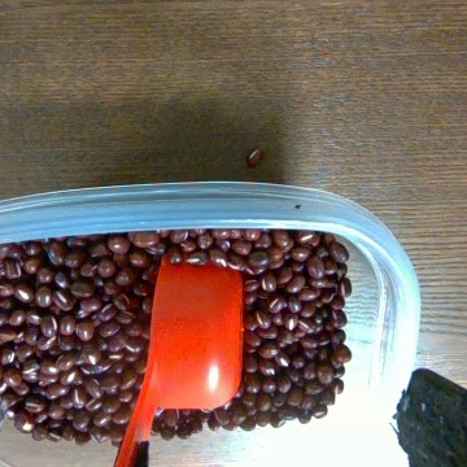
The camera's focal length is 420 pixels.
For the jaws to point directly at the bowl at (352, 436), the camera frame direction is down.
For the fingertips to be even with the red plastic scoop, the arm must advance 3.7 centimetres.
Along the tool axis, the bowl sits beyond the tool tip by 10.1 centimetres.
